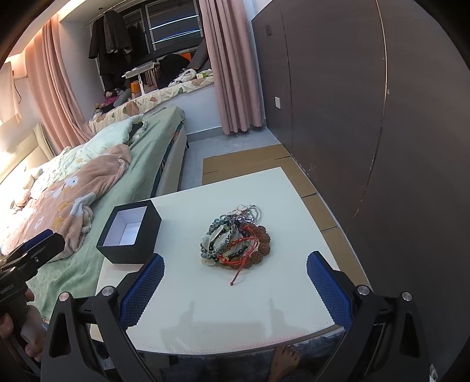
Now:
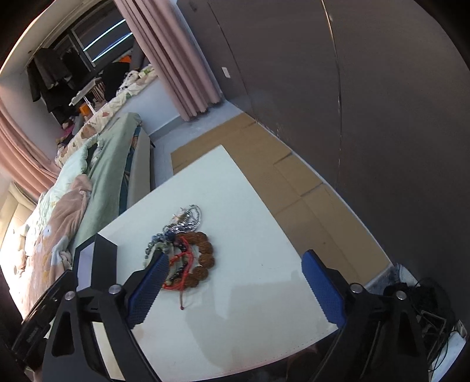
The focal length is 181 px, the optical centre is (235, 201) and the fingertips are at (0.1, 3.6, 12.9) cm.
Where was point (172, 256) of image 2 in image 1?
[237, 238]
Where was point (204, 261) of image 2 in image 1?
[264, 248]
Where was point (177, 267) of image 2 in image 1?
[237, 248]
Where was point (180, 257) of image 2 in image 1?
[243, 241]
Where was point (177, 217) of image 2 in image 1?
[239, 210]
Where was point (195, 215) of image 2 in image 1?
[254, 214]
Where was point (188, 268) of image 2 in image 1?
[250, 250]
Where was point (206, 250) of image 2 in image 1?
[266, 240]
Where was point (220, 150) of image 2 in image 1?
[279, 170]
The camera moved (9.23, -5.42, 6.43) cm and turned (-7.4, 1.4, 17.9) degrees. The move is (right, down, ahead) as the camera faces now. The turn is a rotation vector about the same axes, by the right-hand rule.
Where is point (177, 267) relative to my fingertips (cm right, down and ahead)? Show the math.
In image 1: (237, 248)
Lens distortion: too large to triangulate
Depth ~ 22.4 cm
Right of the camera ~ -7.7 cm
Down from the camera ~ 8.9 cm
Offset = (right, down, depth) - fingertips = (-7.7, 8.9, 22.4) - (0.1, 3.6, 12.9) = (-7.8, 5.3, 9.5) cm
If I closed now, would that point be between the fingertips? no
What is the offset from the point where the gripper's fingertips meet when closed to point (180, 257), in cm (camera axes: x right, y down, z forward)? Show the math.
In image 1: (243, 241)
Lens distortion: small
Corrected for the turn = (243, 241) rotated by (7.4, -1.4, -17.9) degrees = (247, 214)
Parallax in x = 247 - 180 = 67 px
Pixels from centre = 247 - 235 = 12 px
Depth = (focal length * move right - pixels from centre * move ahead) / parallax = (181 * 9.23 - 12 * 6.43) / 67 = (1670.63 - 77.16) / 67 = 1593.47 / 67 = 23.8 cm
Right of the camera ~ -7.7 cm
Down from the camera ~ 7.8 cm
Offset = (right, down, depth) - fingertips = (-7.7, 7.8, 23.8) - (0.1, 3.6, 12.9) = (-7.8, 4.2, 10.9) cm
If I closed now, would that point be between the fingertips? no
